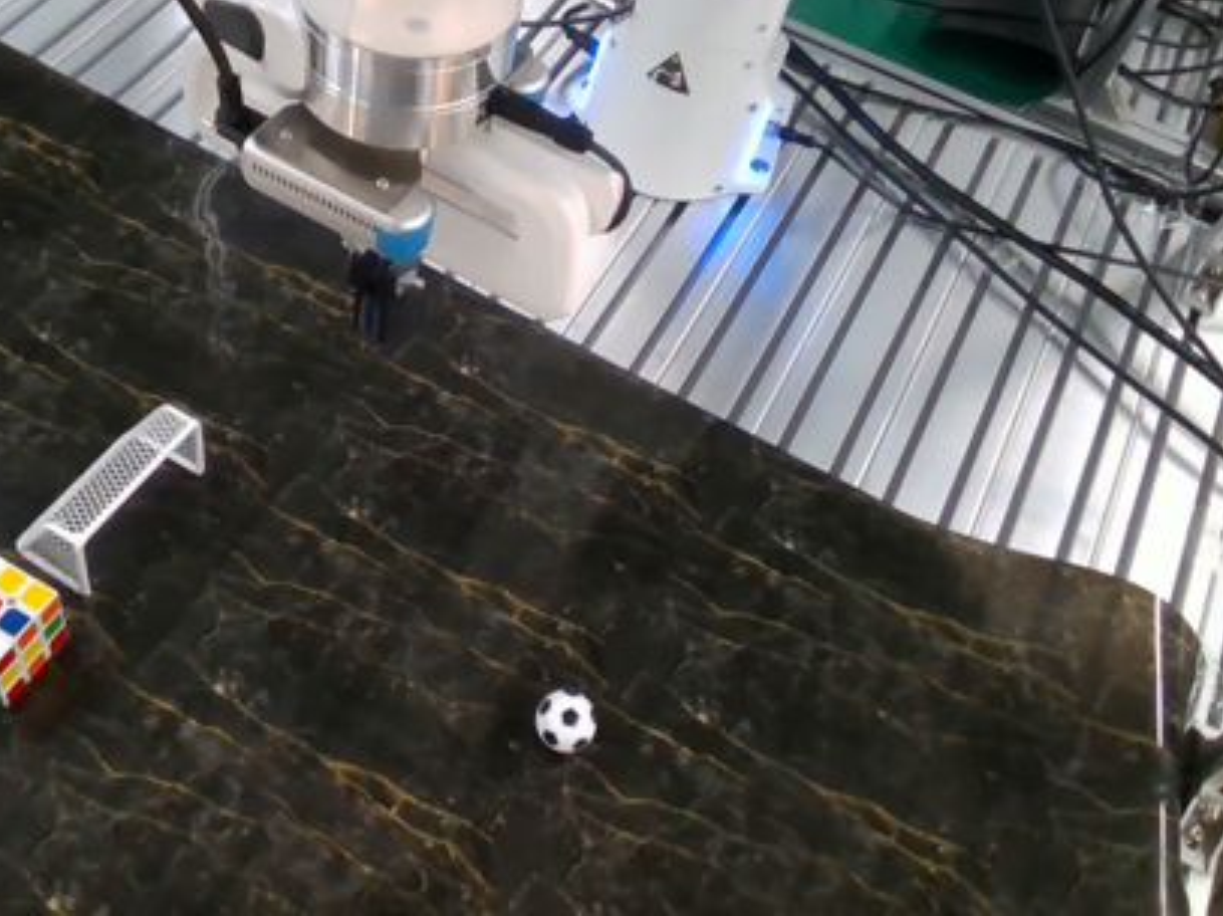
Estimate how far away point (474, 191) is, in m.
0.546
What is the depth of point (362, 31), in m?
0.482
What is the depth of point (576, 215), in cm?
53.8
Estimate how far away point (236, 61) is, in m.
0.558
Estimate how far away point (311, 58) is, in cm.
50.9
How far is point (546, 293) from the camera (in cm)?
56.5
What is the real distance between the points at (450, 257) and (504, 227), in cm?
3.7
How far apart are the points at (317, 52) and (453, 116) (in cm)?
5.6
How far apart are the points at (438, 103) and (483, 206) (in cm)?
5.8
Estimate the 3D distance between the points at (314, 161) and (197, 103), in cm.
6.2
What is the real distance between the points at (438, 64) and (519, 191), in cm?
6.6
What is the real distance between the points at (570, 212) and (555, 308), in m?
0.050
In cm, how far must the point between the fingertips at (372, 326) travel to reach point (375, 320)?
2.2
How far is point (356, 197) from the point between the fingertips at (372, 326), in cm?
10.9
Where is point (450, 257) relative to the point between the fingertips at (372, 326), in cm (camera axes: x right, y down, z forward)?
4.0, -2.6, -10.1
